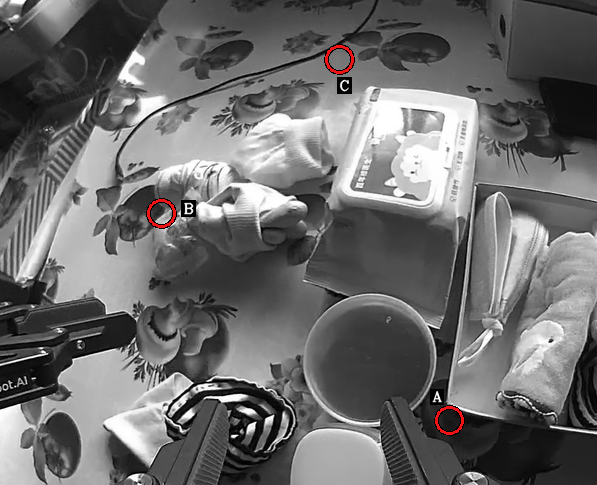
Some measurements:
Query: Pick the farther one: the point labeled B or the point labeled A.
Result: My answer is the point labeled B.
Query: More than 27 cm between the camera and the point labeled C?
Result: yes
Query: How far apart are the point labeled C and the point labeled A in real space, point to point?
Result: Around 37.8 cm.
